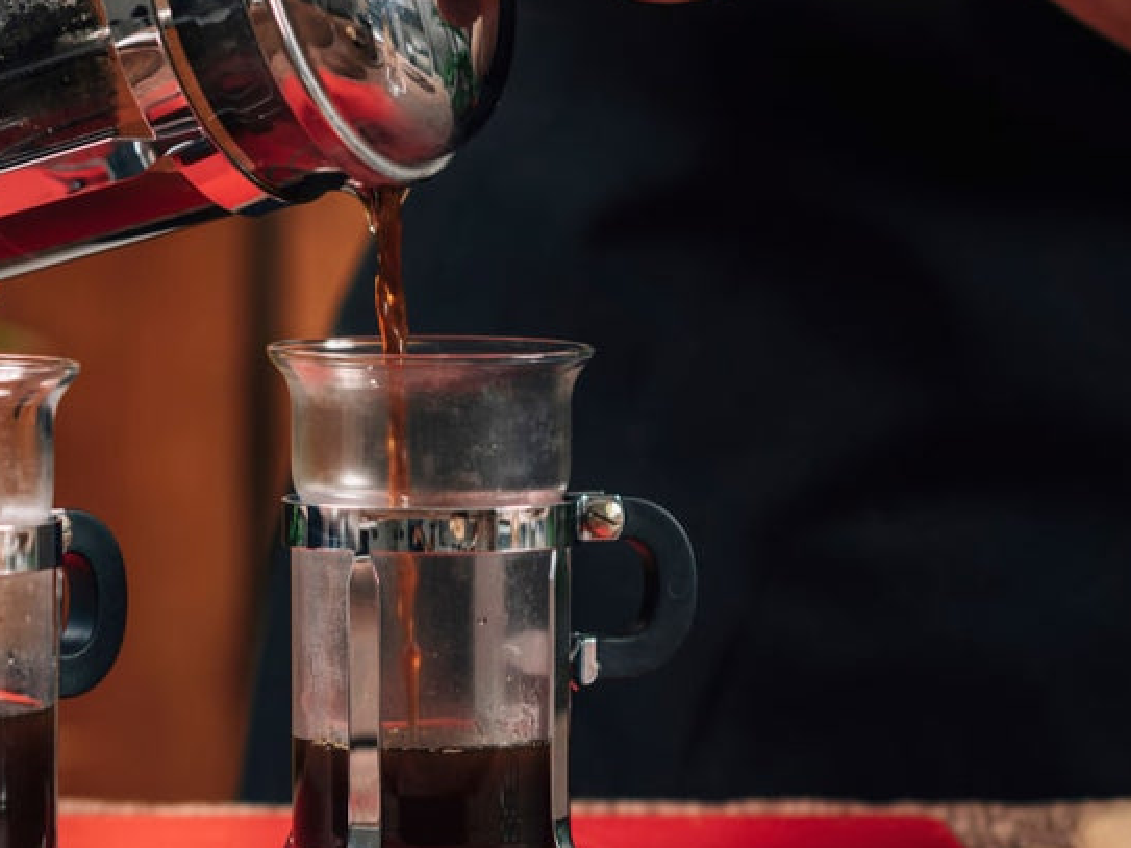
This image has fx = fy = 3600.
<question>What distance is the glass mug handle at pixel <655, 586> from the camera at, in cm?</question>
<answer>83.2 centimetres</answer>
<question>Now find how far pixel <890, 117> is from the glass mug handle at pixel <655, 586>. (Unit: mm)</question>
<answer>256 millimetres</answer>
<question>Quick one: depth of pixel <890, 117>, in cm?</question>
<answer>104.2 centimetres</answer>
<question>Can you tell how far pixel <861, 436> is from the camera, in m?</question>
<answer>1.044 metres</answer>
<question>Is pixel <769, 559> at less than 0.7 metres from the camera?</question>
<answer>Nope</answer>
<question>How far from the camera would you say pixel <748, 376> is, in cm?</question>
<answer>105.6 centimetres</answer>
